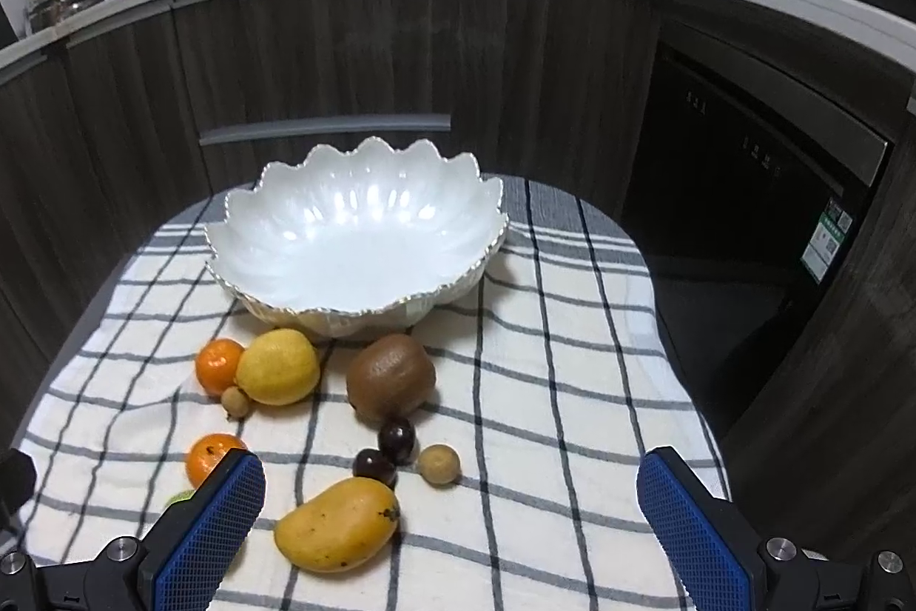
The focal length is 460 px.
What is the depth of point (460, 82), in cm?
83.2
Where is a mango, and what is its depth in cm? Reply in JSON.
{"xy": [330, 535], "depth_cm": 22.5}
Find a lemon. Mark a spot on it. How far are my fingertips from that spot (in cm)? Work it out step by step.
Where the fingertips would meet: at (454, 443), depth: about 12.9 cm
Lemon: at (280, 364), depth: about 30.0 cm
Forward = object depth - fingertip depth = 30.0 - 12.9 = 17.1 cm
Right of the fingertips: about -11.8 cm
Down from the fingertips: about -0.4 cm
Distance = sqrt(forward^2 + right^2 + down^2) = sqrt(17.1^2 + (-11.8)^2 + (-0.4)^2) = 20.8 cm
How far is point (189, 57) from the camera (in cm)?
74.9
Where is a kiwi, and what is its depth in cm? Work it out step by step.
Location: (391, 375)
Opposite edges: (352, 404), (426, 355)
Size in the image = sqrt((426 - 352)^2 + (404 - 355)^2) = 89 px
Physical size: about 6.1 cm
Depth = focal length * physical size / size in the image = 460 * 6.1 / 89 = 31.5 cm
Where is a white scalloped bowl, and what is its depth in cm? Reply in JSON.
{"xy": [338, 244], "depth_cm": 46.4}
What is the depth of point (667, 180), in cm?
75.0
